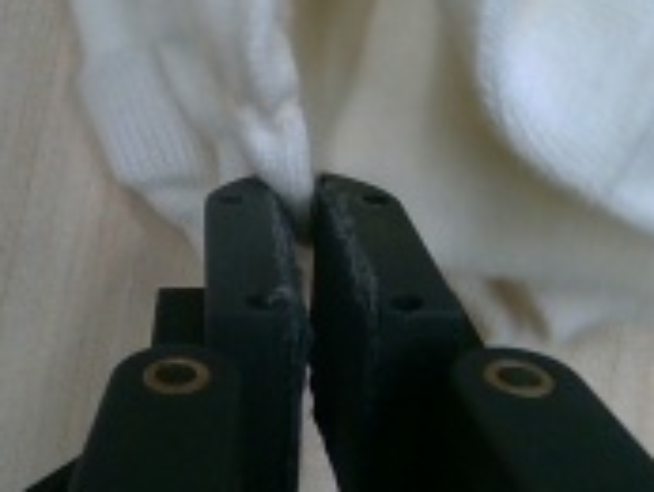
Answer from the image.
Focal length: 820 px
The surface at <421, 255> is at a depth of 82 millimeters.
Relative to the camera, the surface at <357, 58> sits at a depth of 107 millimeters.
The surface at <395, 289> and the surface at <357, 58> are 42 millimeters apart.
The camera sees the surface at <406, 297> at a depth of 76 millimeters.
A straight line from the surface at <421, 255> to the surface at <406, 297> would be 8 millimeters long.
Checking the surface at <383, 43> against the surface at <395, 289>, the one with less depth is the surface at <395, 289>.
